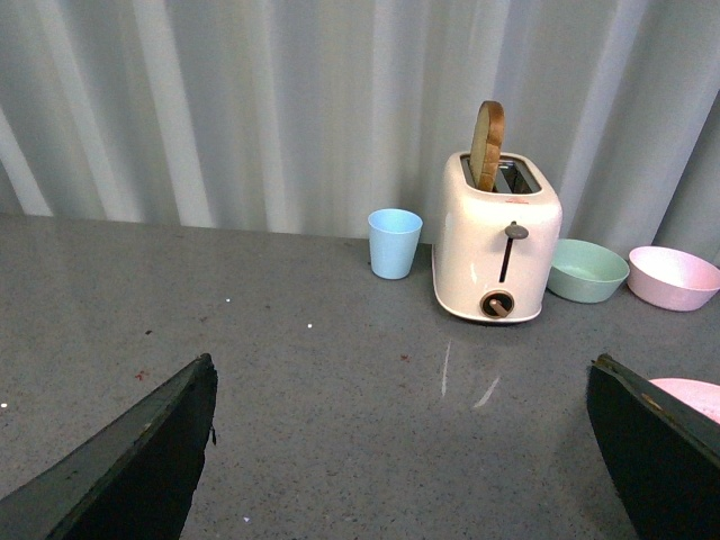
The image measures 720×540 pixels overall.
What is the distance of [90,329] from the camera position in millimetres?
548

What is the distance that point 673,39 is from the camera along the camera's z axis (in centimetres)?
57.5

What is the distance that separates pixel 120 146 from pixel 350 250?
41.3 centimetres

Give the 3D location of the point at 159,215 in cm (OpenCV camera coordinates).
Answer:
(-36.8, -11.2, 82.2)

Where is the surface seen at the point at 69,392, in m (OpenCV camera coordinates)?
(-0.300, 0.119, 0.459)

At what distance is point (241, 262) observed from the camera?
69.7 cm

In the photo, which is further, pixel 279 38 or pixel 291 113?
pixel 291 113

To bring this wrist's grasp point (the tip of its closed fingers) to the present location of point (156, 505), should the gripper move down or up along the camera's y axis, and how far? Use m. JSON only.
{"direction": "down", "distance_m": 0.017}

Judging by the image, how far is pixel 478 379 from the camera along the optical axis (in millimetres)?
491

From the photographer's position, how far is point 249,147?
28.75 inches

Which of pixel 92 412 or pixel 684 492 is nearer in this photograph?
pixel 684 492

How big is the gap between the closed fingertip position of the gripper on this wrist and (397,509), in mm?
309

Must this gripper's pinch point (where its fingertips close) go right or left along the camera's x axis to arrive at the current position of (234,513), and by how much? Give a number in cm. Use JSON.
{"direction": "left", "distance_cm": 10.8}

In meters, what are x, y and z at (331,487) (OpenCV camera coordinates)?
(-0.024, 0.178, 0.376)

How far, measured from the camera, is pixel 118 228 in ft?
2.592

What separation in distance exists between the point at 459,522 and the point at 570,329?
32.0 cm

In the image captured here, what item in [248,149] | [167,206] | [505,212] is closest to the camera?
[505,212]

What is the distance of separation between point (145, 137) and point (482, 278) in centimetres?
59.1

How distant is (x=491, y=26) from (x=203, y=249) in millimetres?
533

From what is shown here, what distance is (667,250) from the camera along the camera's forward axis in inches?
27.09

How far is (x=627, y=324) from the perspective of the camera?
58.5cm

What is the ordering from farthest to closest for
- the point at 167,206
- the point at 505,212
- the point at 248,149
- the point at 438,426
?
the point at 167,206, the point at 248,149, the point at 505,212, the point at 438,426

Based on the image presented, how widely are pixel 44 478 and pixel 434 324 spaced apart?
53.2 cm

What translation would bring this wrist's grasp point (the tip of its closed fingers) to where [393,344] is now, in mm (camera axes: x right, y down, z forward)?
(31, 60, 436)

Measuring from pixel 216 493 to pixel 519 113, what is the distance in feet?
2.047

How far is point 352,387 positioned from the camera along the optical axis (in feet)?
1.560
